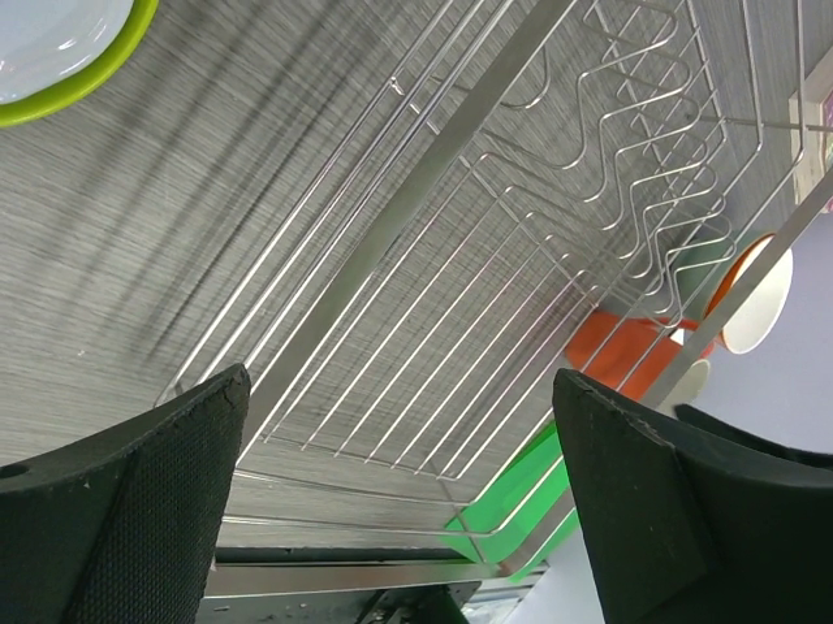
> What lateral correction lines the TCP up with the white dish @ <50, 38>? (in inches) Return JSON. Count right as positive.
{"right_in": -4.3}
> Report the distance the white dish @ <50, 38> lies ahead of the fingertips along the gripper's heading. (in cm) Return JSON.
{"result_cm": 8.6}
